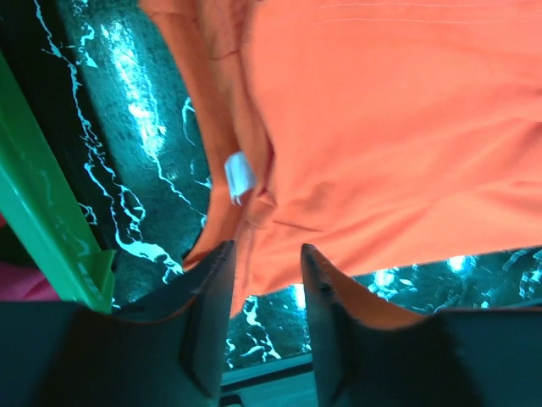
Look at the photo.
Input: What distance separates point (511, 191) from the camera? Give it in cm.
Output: 23.7 cm.
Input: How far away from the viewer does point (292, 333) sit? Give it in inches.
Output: 12.2 in.
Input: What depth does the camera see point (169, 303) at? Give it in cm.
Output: 7.7 cm.
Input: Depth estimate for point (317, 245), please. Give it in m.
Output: 0.226 m.
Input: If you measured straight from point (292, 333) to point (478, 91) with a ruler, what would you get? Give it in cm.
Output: 24.4 cm.
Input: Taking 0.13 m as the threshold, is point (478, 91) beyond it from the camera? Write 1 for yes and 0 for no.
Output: 1
